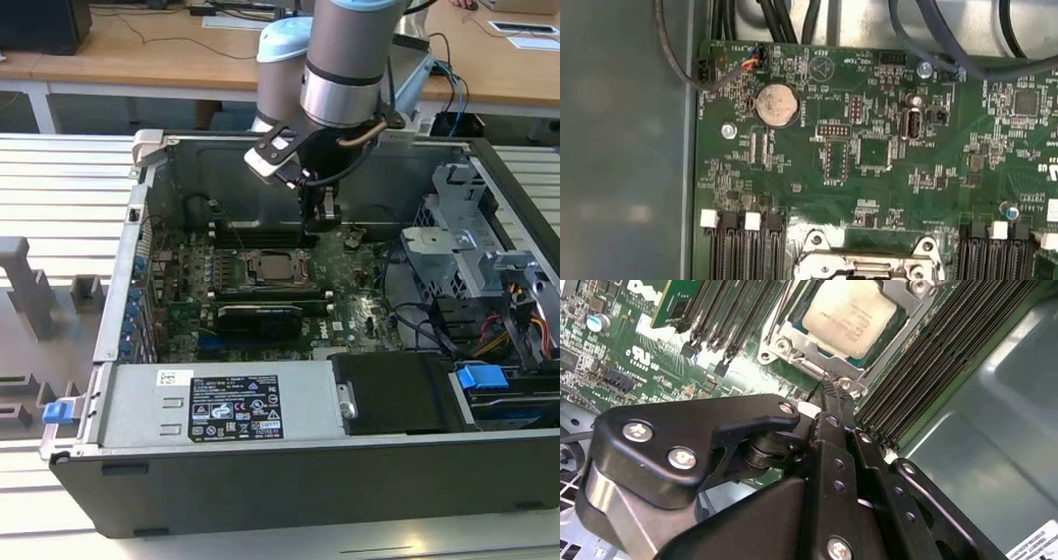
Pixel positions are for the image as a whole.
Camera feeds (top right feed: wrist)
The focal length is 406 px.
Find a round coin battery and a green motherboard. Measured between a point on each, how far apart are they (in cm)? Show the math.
Round coin battery: pixel (777, 106), depth ≈ 19.3 cm
Green motherboard: pixel (879, 156), depth ≈ 20.1 cm
Offset across the image ≈ 5.5 cm
Depth offset = 20.1 - 19.3 = 0.8 cm
Distance = √(offset across the image² + depth offset²) = √(5.5² + 0.8²) = 5.6 cm
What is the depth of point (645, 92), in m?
0.15
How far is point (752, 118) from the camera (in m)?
0.20
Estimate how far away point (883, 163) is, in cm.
20.1
